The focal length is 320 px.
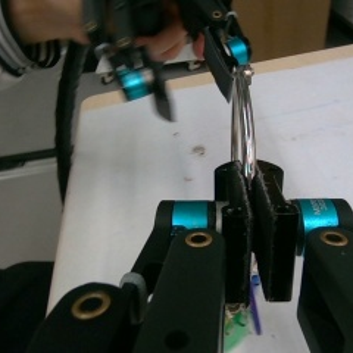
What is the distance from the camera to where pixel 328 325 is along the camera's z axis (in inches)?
2.50

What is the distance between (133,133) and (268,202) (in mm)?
417

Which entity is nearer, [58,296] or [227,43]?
[227,43]

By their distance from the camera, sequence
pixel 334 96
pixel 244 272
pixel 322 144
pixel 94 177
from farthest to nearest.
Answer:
pixel 334 96 > pixel 94 177 > pixel 322 144 > pixel 244 272

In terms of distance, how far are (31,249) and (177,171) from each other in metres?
1.047

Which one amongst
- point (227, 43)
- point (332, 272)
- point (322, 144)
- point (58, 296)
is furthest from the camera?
point (322, 144)

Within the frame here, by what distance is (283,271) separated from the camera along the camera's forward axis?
0.081 meters

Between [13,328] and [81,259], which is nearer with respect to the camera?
[81,259]

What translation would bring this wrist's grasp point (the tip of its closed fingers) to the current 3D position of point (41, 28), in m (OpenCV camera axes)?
(-0.131, -0.127, 0.163)

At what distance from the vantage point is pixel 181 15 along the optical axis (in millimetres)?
223

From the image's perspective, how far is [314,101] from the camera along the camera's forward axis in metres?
0.460

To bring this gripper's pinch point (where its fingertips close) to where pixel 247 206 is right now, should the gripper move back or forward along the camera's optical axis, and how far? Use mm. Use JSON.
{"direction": "back", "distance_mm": 26}

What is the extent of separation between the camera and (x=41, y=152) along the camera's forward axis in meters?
1.690

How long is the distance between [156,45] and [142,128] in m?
0.252

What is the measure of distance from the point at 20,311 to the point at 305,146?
0.405 m

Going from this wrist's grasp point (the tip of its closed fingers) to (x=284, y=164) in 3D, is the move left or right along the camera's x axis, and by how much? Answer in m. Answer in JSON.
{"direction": "right", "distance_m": 0.109}

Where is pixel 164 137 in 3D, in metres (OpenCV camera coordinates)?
(-0.016, -0.056, 0.462)

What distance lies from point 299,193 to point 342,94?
22.4 centimetres

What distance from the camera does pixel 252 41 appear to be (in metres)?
1.827

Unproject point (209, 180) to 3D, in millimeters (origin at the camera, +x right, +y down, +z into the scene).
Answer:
(40, 4, 380)

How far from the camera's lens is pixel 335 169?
0.353 metres

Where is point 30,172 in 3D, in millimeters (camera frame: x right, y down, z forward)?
(-700, -18, 1632)

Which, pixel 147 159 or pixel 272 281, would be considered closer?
pixel 272 281

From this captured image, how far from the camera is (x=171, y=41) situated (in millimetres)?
244

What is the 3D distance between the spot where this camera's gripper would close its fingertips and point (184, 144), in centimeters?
33.2

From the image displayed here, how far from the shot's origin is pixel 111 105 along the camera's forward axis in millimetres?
561

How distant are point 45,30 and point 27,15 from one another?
1.5cm
